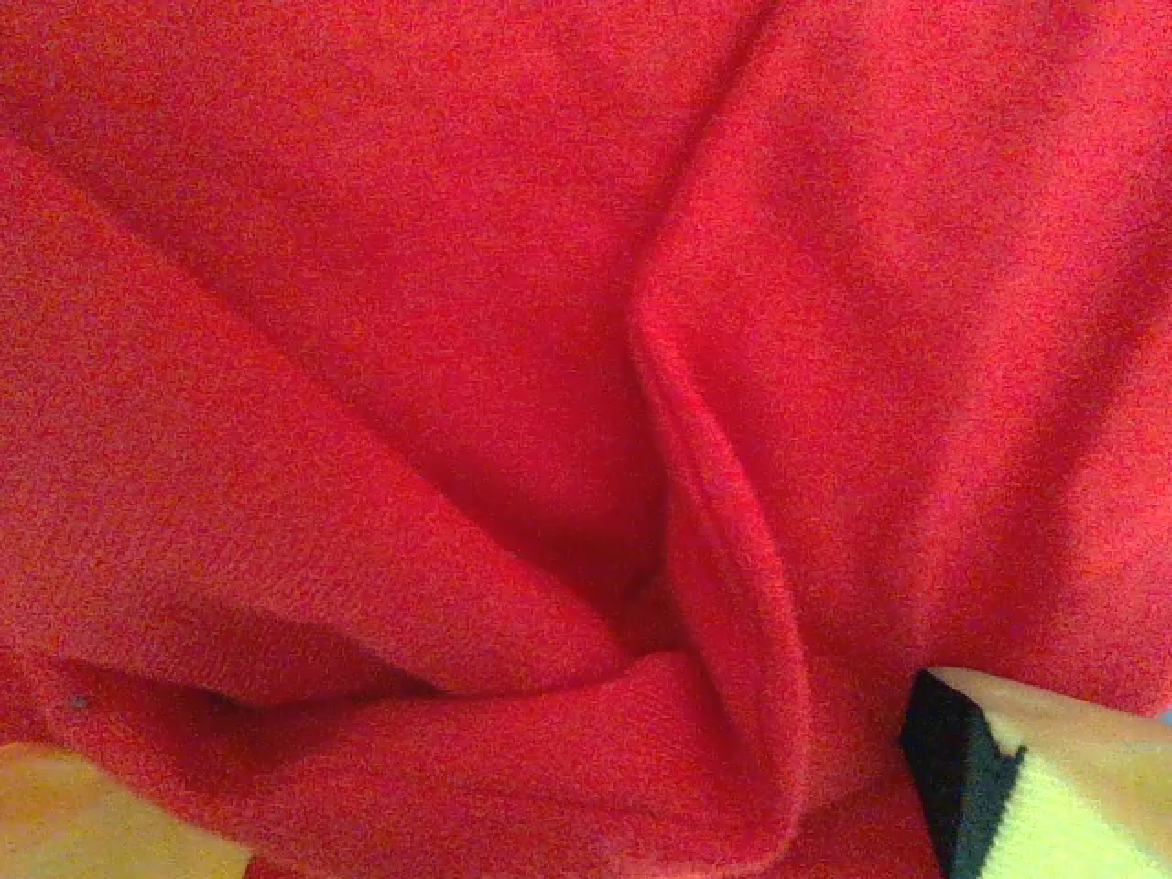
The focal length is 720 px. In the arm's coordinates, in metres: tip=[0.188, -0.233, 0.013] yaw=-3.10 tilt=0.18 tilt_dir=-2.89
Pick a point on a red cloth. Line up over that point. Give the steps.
Red cloth: at (535, 407)
Spot straight below the gripper: (586, 707)
Gap right in the image ≈ -0.004 m
Gap up in the image ≈ 0.041 m
Image right, in the arm's axes = (cos(yaw), sin(yaw)) = (cos(-3.10), sin(-3.10)) = (-0.999, -0.042)
Image up, in the arm's axes = (-sin(yaw), cos(yaw)) = (0.042, -0.999)
Move = gap right × image right + gap up × image up = -0.004 × (-0.999, -0.042) + 0.041 × (0.042, -0.999) = (0.006, -0.041) m
Goal = tip + move = (0.188, -0.233) + (0.006, -0.041) = (0.194, -0.274) m
Distance to move = √(0.006² + (-0.041)²) = 0.041 m
Lined up before moving (within 0.02 m)? 0.041 ≥ 0.02, so no
